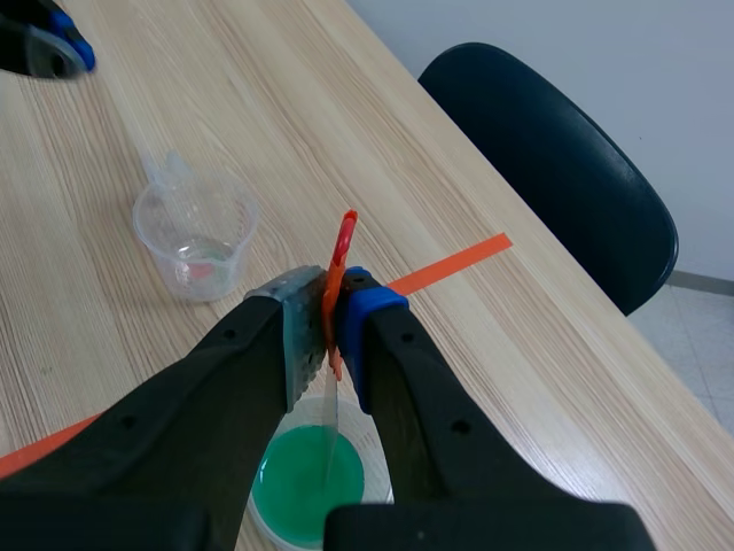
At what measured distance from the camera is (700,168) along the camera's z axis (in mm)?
1118

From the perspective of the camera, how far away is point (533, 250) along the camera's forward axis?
52.7 centimetres

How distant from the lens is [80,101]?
0.491 metres

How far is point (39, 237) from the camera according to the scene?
40.0cm

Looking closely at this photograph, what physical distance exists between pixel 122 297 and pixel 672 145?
1203mm

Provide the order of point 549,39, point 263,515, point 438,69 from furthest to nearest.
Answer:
point 549,39 → point 438,69 → point 263,515

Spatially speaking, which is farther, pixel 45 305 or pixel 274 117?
pixel 274 117

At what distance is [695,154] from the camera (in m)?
1.085

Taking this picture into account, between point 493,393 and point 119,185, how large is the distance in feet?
1.379

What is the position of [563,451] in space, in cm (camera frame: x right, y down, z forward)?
(17.4, 16.3, 40.7)

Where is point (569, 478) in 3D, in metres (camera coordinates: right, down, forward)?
(0.174, 0.183, 0.396)

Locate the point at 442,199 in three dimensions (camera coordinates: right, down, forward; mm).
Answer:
(82, -88, 538)

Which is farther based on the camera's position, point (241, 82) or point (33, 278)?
point (241, 82)

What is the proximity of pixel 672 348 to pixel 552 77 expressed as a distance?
38.11 inches

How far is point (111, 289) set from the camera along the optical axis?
0.390m

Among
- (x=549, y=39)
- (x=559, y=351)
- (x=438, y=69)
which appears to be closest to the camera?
(x=559, y=351)

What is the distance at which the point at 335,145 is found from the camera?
545 millimetres

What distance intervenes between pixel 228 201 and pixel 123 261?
0.382 ft

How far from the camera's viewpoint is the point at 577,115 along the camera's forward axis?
56.7 centimetres

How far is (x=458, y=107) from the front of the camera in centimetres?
63.3

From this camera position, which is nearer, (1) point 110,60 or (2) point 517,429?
(2) point 517,429

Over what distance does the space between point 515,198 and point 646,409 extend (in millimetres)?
278

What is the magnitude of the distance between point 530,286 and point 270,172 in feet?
1.037
